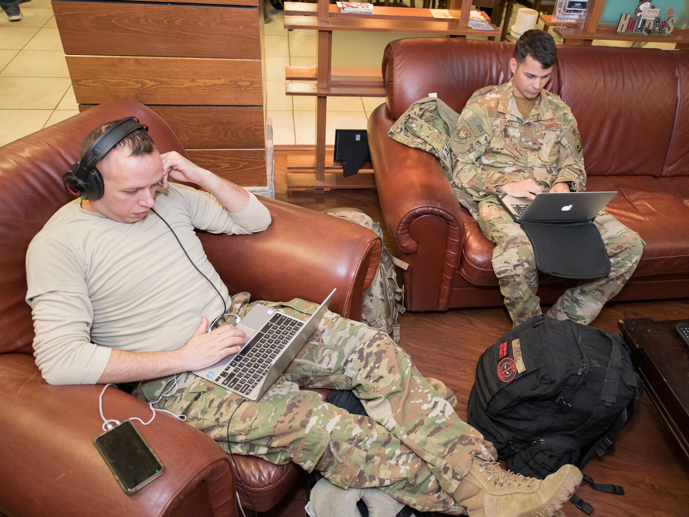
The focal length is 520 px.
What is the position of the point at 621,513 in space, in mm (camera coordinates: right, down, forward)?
(929, 855, 1725)

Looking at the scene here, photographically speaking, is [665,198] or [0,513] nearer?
[0,513]

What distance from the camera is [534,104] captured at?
2377 mm

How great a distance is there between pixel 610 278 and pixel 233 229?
61.3 inches

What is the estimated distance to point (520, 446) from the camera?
1778mm

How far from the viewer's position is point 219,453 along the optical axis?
1.19m

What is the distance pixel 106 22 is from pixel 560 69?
217cm

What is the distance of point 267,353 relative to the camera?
1.53 metres

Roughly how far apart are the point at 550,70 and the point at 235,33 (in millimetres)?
1417

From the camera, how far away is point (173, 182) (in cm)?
178

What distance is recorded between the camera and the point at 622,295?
2.46m

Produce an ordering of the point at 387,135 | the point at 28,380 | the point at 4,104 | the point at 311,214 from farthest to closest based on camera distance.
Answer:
the point at 4,104, the point at 387,135, the point at 311,214, the point at 28,380

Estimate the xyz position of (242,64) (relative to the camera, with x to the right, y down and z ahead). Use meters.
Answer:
(-0.49, -0.92, 2.47)

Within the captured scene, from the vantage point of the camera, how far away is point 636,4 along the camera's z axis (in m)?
2.87

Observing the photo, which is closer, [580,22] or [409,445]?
[409,445]

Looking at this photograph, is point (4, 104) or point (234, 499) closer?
point (234, 499)

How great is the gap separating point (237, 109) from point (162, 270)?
1.31m

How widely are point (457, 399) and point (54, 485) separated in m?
1.42

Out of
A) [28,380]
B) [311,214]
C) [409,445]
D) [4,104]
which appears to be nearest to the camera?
[28,380]

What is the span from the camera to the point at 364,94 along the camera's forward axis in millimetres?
2741

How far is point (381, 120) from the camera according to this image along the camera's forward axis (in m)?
2.65

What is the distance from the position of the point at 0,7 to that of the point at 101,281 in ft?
17.0

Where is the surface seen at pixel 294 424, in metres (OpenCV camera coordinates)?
(-0.13, 0.44, 1.37)
